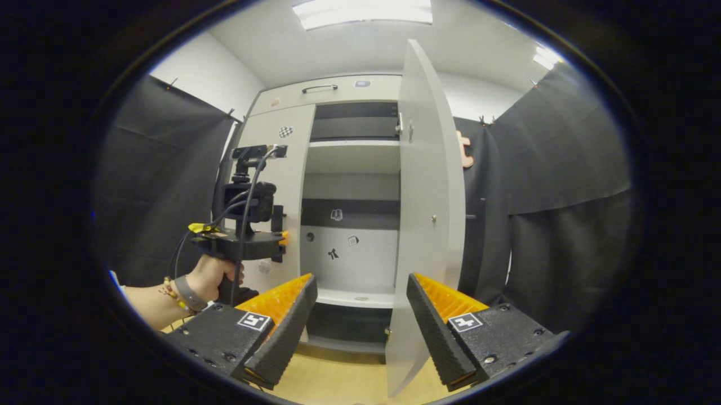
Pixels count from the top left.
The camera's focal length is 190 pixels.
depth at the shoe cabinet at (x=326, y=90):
42.8cm.
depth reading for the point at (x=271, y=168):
41.0cm.
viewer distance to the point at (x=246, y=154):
23.4cm.
